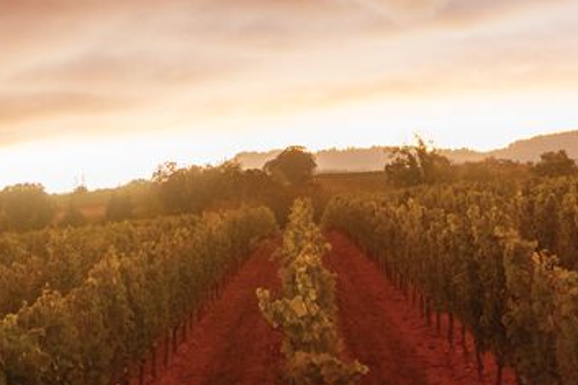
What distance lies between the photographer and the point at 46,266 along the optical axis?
2439 centimetres

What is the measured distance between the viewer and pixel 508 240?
16.7 m

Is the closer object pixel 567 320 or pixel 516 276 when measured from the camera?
pixel 567 320

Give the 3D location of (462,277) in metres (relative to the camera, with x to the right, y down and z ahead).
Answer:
(5.07, 2.50, 18.65)

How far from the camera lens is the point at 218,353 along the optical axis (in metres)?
25.0

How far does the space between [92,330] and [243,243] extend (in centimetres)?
3850

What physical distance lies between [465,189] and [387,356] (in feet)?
170

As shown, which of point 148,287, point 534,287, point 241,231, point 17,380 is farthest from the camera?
point 241,231

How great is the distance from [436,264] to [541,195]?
19857mm

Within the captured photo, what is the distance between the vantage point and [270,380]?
831 inches

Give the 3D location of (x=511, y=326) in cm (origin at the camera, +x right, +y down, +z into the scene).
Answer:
(524, 317, 1507)

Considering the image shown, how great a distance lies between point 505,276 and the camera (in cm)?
1685

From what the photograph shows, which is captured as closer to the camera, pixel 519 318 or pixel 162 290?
pixel 519 318

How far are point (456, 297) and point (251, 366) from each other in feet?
25.2

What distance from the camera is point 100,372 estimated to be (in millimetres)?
15255

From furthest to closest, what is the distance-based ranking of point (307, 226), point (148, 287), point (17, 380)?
point (307, 226) > point (148, 287) > point (17, 380)

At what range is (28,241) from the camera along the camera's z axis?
47.5 metres

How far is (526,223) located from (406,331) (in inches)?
389

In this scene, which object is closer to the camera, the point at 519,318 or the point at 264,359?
the point at 519,318

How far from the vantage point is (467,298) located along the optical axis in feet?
60.5

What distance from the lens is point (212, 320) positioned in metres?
32.1

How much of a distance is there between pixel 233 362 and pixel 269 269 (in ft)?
92.0

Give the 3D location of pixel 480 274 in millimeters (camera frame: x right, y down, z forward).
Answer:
(5395, 2319, 17977)
